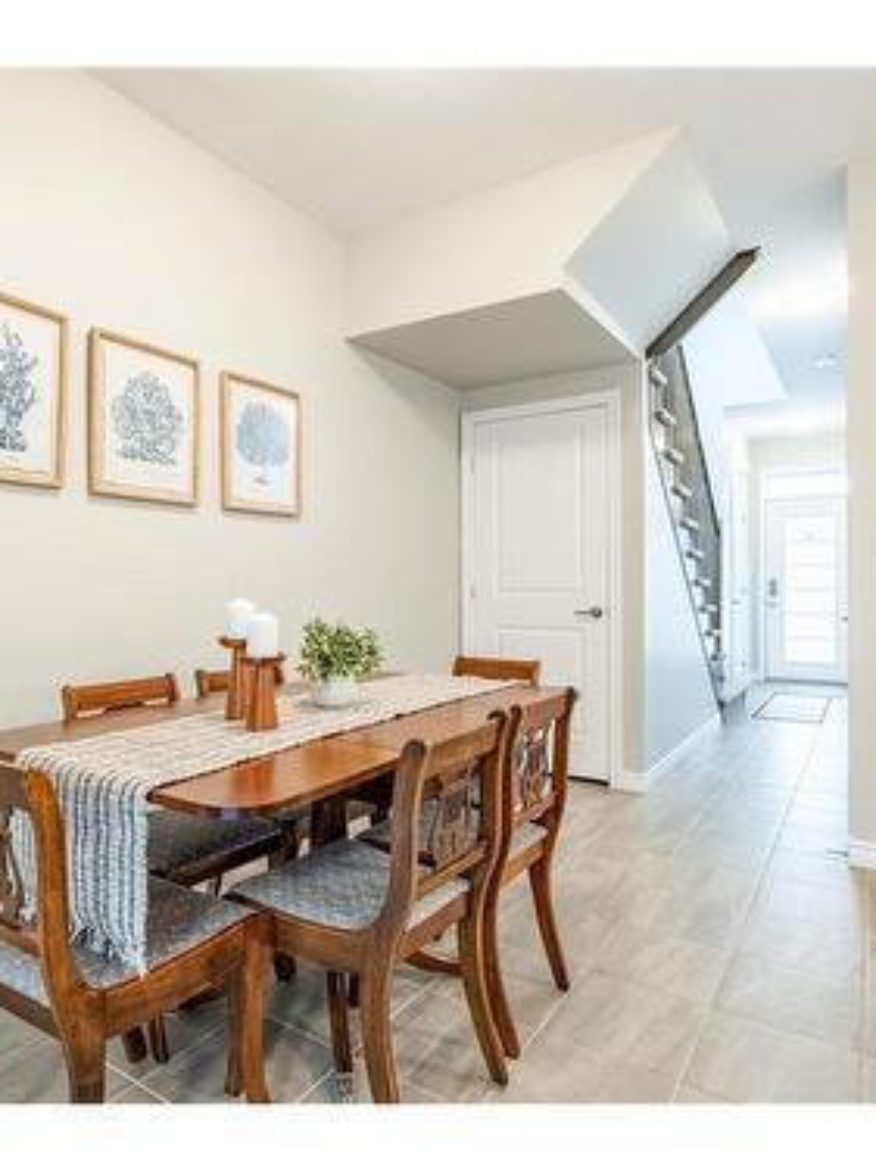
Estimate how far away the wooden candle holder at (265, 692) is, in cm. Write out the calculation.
Opposite edges: (261, 657), (262, 731)
Actual size ≈ 17.0 cm
Apparent size = √((262 − 261)² + (731 − 657)²) = 74 px
Focal length ≈ 700 px
Distance from the camera = focal length × actual size ÷ apparent size = 700 × 17.0 ÷ 74 = 160.8 cm
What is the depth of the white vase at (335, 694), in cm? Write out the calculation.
Opposite edges: (310, 692), (360, 692)
Actual size ≈ 13.2 cm
Apparent size = 360 − 310 = 50 px
Distance from the camera = focal length × actual size ÷ apparent size = 700 × 13.2 ÷ 50 = 184.8 cm
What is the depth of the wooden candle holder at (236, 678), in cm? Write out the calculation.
Opposite edges: (234, 637), (237, 721)
Actual size ≈ 19.7 cm
Apparent size = √((237 − 234)² + (721 − 637)²) = 84 px
Distance from the camera = focal length × actual size ÷ apparent size = 700 × 19.7 ÷ 84 = 164.2 cm
